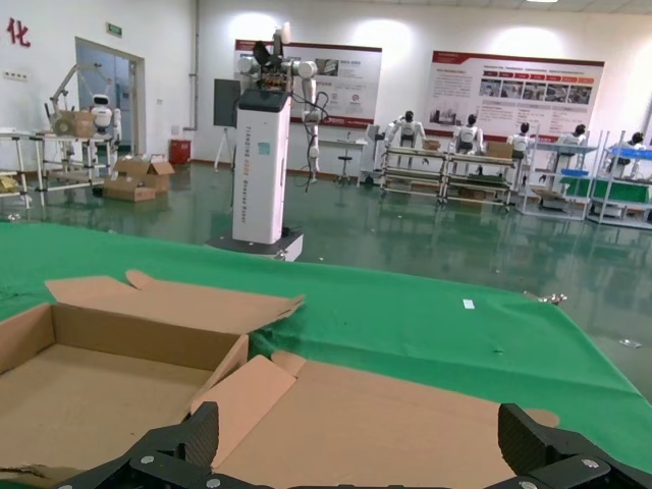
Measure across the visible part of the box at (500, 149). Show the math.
Actual size: about 34.4 cm
Opposite edges: (487, 148), (512, 151)
Size in the image = sqrt((512 - 487)^2 + (151 - 148)^2) = 25 px
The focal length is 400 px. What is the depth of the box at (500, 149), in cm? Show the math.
Distance = focal length * actual size / size in the image = 400 * 34.4 / 25 = 550.4 cm
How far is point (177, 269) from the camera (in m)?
0.75
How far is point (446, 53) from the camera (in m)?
5.97
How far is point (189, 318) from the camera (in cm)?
50.7
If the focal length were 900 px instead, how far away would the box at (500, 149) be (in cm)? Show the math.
Distance = focal length * actual size / size in the image = 900 * 34.4 / 25 = 1238.4 cm
